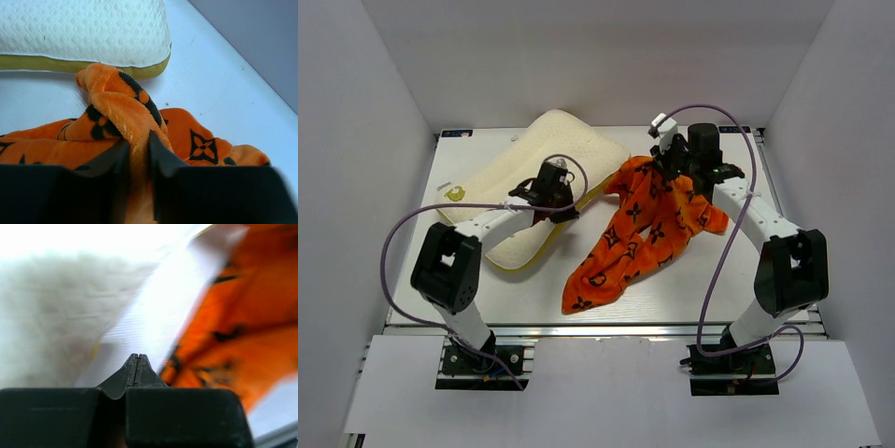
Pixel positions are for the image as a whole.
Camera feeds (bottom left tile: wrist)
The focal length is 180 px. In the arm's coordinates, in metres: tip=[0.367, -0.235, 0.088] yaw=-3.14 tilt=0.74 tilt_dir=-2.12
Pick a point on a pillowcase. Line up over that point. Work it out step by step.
Pillowcase: at (242, 331)
Going straight down, the gripper lands at: (115, 337)
Offset right in the image ≈ 0.133 m
Offset up in the image ≈ 0.008 m
Image right, in the arm's axes = (cos(yaw), sin(yaw)) = (cos(-3.14), sin(-3.14)) = (-1.000, -0.002)
Image up, in the arm's axes = (-sin(yaw), cos(yaw)) = (0.002, -1.000)
Move = offset right · image right + offset up · image up = 0.133 · (-1.000, -0.002) + 0.008 · (0.002, -1.000) = (-0.133, -0.008) m
Goal = tip + move = (0.367, -0.235) + (-0.133, -0.008) = (0.234, -0.243) m
Distance to move = √((-0.133)² + (-0.008)²) = 0.133 m
Lined up before the move (within 0.02 m)? 0.133 ≥ 0.02, so no
